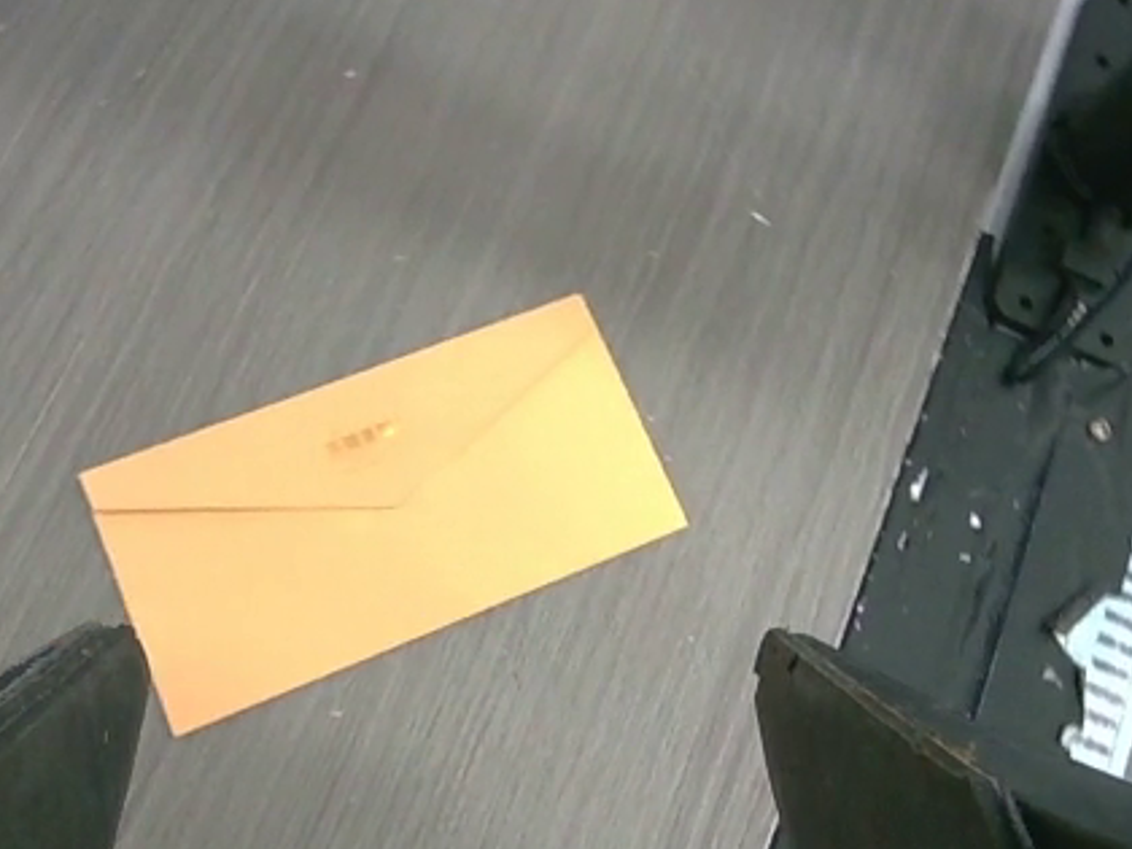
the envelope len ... 21.8 centimetres.
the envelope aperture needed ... 10.8 centimetres.
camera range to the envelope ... 41.8 centimetres.
